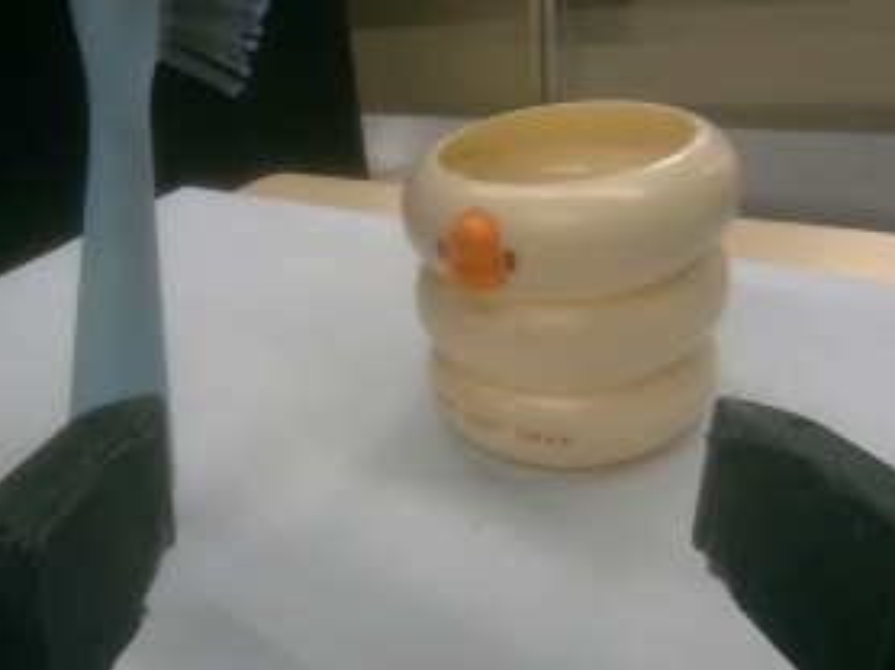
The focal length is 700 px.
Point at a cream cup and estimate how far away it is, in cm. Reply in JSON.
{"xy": [571, 201], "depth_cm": 18.6}
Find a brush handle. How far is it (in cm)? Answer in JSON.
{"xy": [120, 317], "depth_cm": 17.4}
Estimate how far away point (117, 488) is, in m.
0.078
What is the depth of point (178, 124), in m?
0.963
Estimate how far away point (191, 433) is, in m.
0.294
